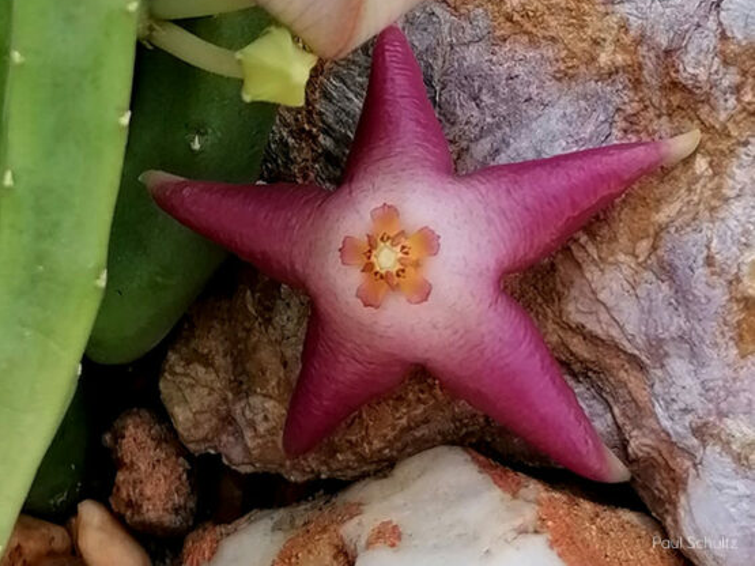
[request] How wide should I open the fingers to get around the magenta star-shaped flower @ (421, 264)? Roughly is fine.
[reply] It measures about 41mm.
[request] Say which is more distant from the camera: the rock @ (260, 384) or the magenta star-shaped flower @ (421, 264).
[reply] The rock is more distant.
